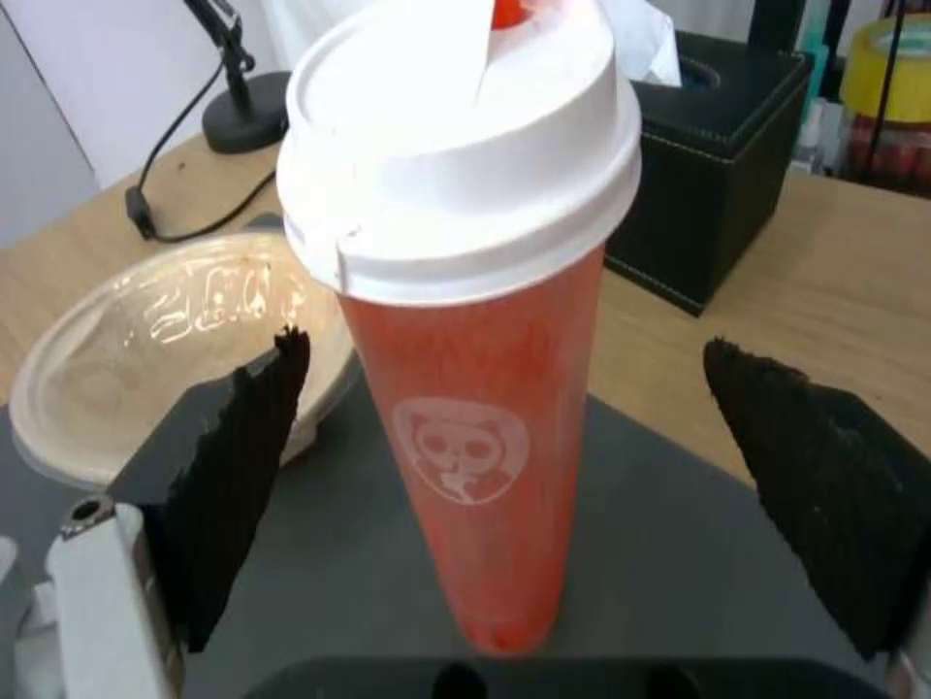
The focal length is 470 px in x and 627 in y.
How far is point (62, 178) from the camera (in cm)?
85.8
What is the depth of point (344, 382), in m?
0.230
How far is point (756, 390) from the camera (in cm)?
10.2
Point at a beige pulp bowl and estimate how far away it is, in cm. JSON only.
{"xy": [199, 309], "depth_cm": 31.2}
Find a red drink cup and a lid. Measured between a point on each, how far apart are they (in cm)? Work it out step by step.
Red drink cup: at (457, 241), depth ~ 8.5 cm
Lid: at (461, 156), depth ~ 8.1 cm
Difference across the image ~ 1.0 cm
Depth difference = 8.5 - 8.1 = 0.4 cm
Total distance = sqrt(difference across the image**2 + depth difference**2) = sqrt(1.0**2 + 0.4**2) = 1.1 cm
